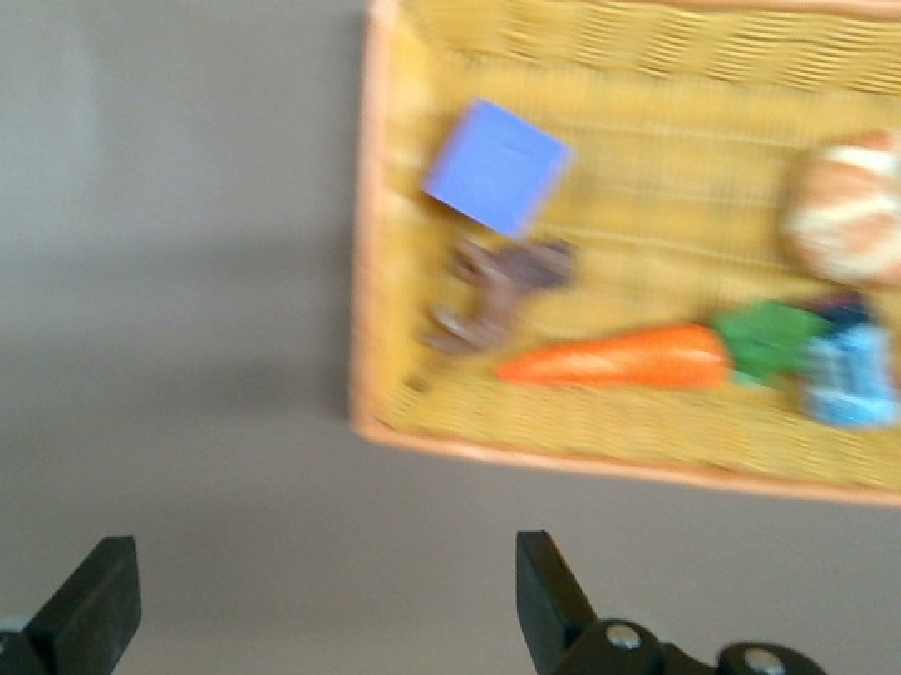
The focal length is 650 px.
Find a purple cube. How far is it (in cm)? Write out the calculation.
Pixel: (496, 172)
Opposite edges: (447, 140), (547, 197)
Apparent span = √((547 − 447)² + (197 − 140)²) = 115 px
Real span ≈ 6.7 cm
Distance from the camera = focal length × real span ÷ apparent span = 650 × 6.7 ÷ 115 = 37.9 cm
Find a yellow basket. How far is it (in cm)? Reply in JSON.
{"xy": [689, 93], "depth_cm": 41.3}
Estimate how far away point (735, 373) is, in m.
0.413
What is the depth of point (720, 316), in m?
0.418
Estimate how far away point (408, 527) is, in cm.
49.1
